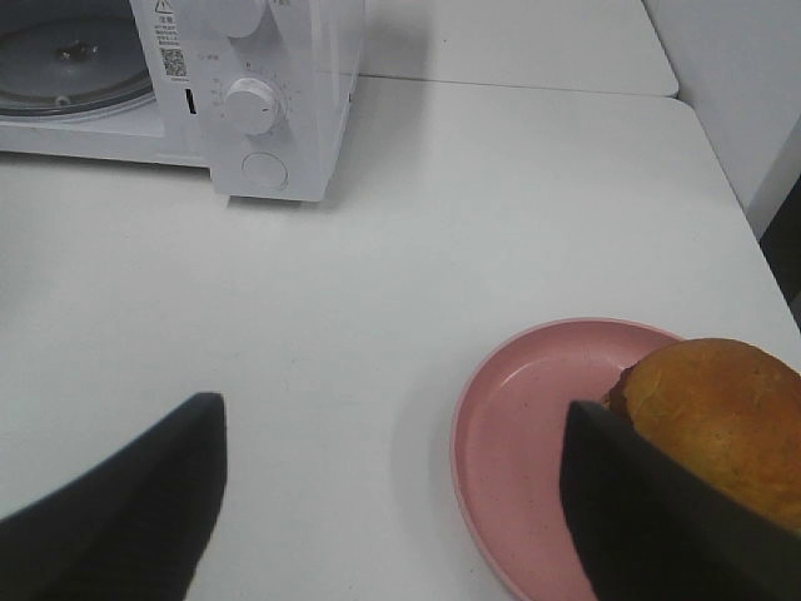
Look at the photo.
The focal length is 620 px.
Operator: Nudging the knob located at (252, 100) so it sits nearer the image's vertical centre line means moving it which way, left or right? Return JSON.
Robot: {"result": "right"}
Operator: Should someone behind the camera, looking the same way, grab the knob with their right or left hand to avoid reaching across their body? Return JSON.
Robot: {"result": "left"}
